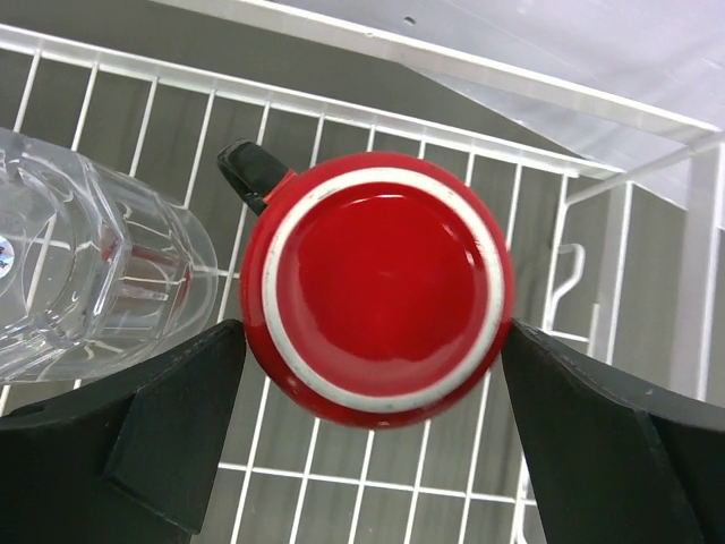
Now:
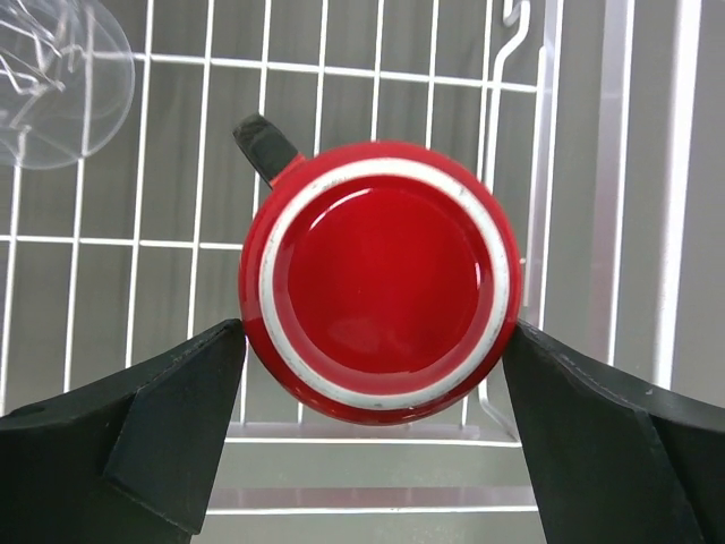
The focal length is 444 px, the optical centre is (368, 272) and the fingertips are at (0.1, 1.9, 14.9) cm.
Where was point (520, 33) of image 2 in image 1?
[573, 278]
